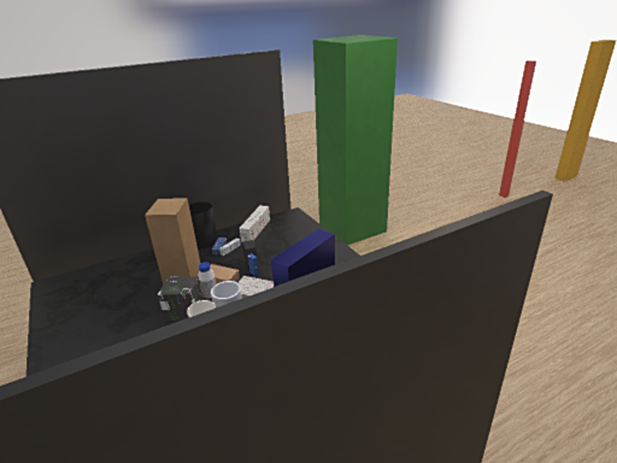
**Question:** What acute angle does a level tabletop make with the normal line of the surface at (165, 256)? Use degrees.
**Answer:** 0 degrees

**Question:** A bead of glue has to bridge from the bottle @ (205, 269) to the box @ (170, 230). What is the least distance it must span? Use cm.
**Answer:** 2.1cm

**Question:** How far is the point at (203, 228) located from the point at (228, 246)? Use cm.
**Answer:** 10.1cm

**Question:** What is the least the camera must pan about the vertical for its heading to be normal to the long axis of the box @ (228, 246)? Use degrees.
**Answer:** 53 degrees

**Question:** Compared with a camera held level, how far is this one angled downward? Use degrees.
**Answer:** 29 degrees

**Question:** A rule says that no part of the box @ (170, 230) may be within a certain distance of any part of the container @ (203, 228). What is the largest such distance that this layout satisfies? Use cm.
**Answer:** 14.8cm

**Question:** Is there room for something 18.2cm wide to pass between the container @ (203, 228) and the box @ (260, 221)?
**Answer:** no

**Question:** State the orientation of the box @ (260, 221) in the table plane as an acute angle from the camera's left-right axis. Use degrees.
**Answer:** 73 degrees

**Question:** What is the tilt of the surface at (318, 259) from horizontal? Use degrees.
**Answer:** 90 degrees

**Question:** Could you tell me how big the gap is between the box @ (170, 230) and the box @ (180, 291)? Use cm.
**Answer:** 3.5cm

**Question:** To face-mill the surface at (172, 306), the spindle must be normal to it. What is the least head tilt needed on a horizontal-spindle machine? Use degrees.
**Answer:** 0 degrees

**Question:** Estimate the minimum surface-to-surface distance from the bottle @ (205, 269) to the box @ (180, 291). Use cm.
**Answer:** 1.8cm

